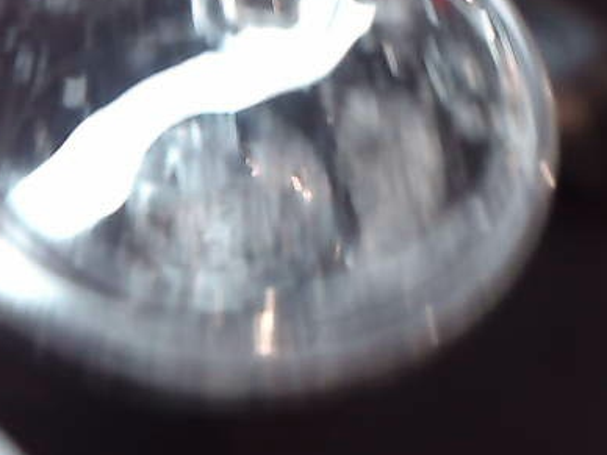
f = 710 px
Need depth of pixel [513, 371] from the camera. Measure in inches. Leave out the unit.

8.0

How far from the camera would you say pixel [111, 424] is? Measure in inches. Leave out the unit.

7.2

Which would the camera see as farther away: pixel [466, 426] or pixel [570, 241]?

pixel [570, 241]

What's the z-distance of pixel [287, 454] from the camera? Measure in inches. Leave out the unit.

7.3

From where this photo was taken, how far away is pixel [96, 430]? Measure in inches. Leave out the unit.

7.2

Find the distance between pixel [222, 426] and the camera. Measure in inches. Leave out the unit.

7.4

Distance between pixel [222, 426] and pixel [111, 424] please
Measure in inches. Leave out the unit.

1.1

